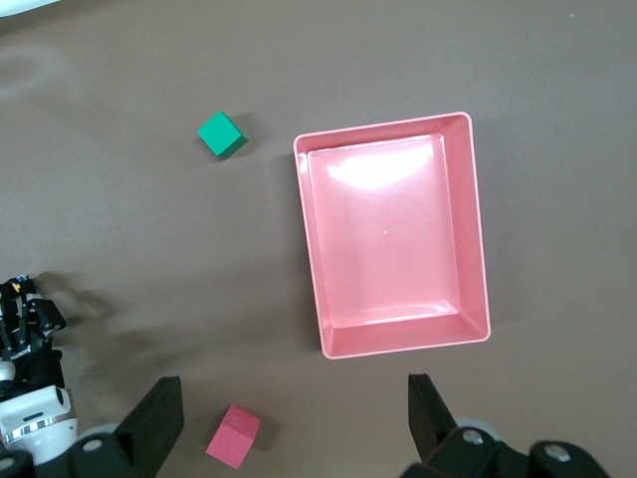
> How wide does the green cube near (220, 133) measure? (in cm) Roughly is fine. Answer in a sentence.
The green cube near (220, 133) has a width of 5 cm.
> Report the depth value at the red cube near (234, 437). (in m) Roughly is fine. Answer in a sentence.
In camera coordinates, the red cube near (234, 437) has a depth of 0.63 m.
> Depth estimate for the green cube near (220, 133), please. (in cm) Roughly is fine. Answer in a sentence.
The camera is separated from the green cube near (220, 133) by 58 cm.
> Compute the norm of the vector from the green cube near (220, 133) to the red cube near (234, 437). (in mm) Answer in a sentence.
The vector from the green cube near (220, 133) to the red cube near (234, 437) has a length of 486 mm.
